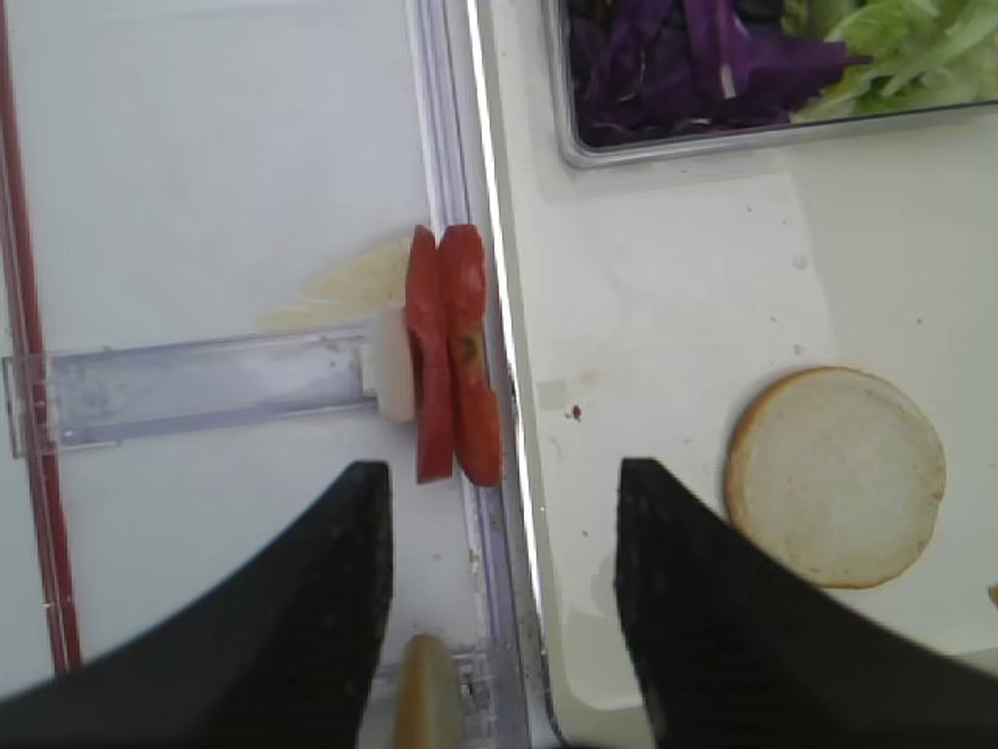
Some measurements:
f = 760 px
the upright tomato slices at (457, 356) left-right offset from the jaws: 0.6 inches to the left
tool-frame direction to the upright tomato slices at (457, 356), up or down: down
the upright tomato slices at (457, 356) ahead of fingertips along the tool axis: 5.1 inches
